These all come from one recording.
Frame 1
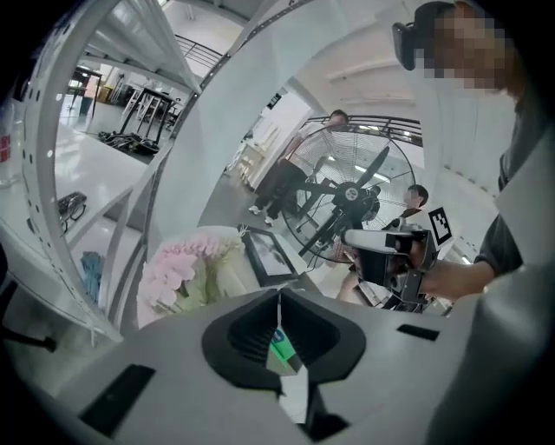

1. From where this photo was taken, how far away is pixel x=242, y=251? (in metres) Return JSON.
{"answer_m": 0.245}
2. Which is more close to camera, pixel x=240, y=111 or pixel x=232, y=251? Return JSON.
{"answer": "pixel x=232, y=251"}
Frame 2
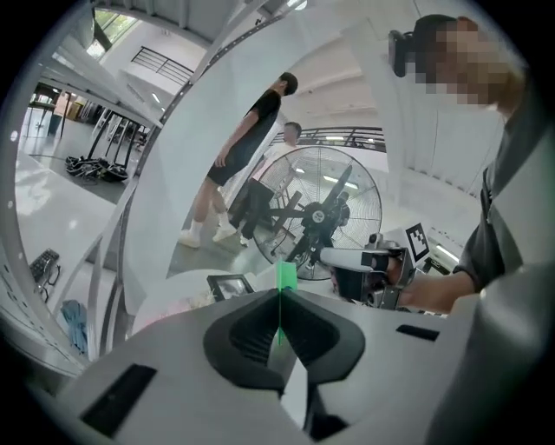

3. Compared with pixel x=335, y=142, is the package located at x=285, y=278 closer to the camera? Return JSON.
{"answer": true}
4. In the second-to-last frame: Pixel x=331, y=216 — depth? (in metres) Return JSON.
{"answer_m": 0.774}
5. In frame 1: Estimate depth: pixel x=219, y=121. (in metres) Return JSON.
{"answer_m": 0.370}
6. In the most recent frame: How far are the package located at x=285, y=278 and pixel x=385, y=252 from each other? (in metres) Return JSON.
{"answer_m": 0.158}
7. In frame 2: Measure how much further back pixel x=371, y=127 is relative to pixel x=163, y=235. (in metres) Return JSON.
{"answer_m": 2.008}
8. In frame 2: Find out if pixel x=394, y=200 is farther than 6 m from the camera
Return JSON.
{"answer": false}
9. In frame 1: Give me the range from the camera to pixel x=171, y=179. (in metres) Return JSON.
{"answer_m": 0.413}
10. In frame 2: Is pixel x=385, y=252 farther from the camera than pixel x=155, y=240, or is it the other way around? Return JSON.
{"answer": "pixel x=155, y=240"}
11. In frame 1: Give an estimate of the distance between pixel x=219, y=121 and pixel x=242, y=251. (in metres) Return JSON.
{"answer_m": 0.446}
